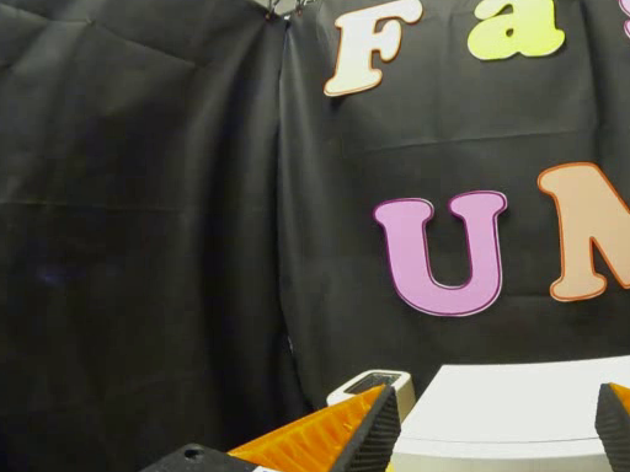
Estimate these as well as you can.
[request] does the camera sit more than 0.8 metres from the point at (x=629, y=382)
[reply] nope
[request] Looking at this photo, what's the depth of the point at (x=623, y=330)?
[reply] 0.549 metres
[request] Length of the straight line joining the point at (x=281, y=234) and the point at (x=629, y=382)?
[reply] 0.838 metres
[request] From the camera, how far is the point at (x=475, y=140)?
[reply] 0.736 metres
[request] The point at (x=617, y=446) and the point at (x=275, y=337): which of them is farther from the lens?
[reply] the point at (x=275, y=337)
